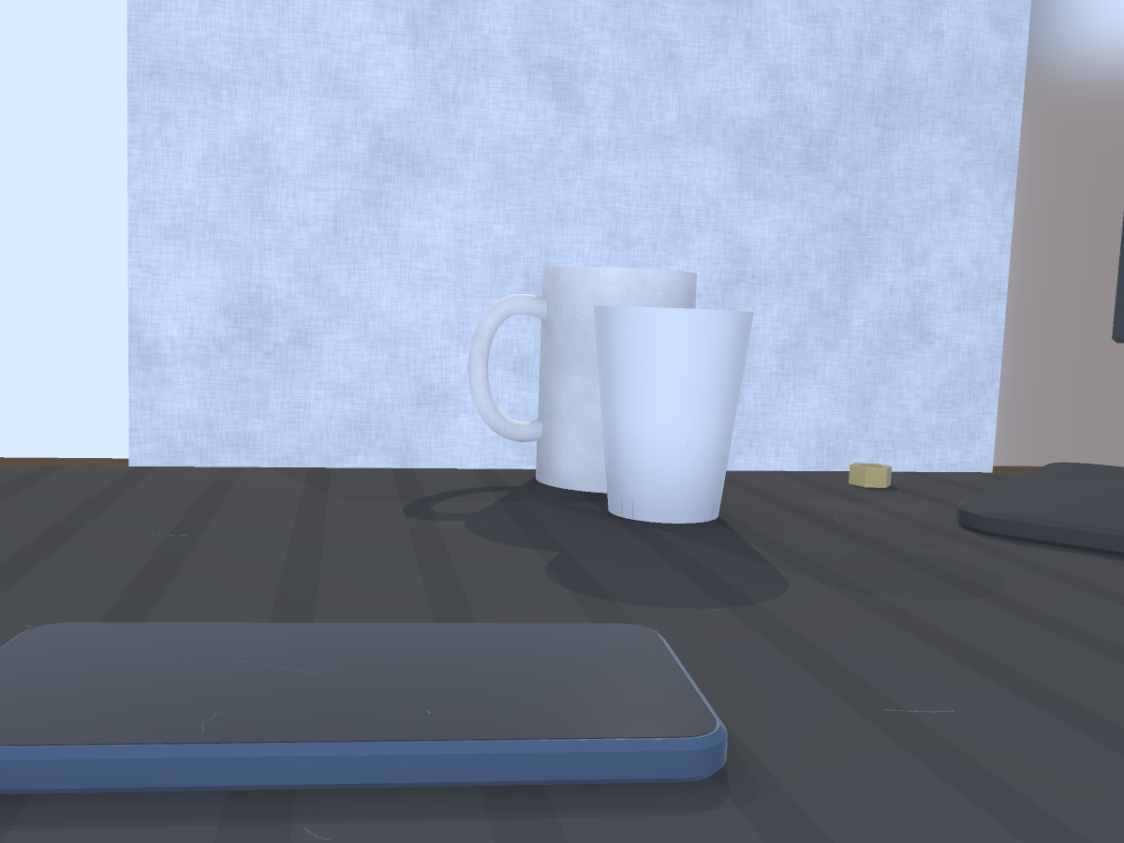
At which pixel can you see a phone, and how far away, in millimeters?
(347, 707), 186 millimeters

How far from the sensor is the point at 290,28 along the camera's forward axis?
81.2cm

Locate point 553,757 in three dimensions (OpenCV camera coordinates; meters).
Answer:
(-0.002, 0.058, 0.174)

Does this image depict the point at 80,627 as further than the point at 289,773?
Yes

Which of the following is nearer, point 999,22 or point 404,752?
point 404,752

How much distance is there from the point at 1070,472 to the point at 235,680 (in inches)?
18.79

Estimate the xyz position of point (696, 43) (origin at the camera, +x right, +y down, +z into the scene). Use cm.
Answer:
(11.7, -33.0, 88.2)

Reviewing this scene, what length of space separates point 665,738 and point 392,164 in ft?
2.402

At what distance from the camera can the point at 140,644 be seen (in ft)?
0.708

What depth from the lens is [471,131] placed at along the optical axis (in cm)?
85.0

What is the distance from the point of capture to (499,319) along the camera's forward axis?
0.486m

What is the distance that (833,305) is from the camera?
93.4 cm

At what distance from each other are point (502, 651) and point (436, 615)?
5.6cm

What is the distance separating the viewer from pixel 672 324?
1.289 feet

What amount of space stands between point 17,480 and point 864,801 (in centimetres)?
40.6

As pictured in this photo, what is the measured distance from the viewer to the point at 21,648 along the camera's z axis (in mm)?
211

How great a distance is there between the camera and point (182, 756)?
167 millimetres

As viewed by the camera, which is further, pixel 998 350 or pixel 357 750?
pixel 998 350
